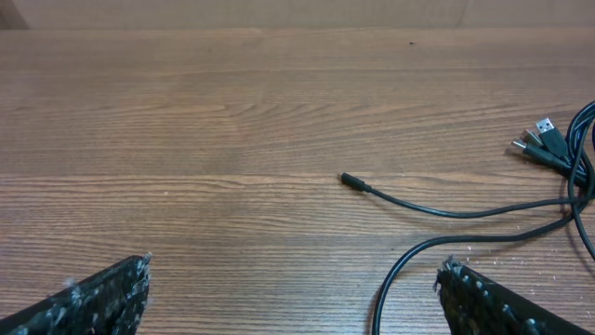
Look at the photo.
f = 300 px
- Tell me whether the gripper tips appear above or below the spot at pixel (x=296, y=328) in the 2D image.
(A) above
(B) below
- A
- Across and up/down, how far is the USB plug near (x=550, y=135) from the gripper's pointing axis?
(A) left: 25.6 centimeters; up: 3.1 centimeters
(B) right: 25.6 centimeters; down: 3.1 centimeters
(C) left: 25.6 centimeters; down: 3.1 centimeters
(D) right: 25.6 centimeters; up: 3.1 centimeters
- B
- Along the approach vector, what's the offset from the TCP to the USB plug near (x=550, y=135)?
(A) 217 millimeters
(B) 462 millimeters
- A
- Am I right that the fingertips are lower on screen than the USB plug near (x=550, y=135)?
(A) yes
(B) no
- A
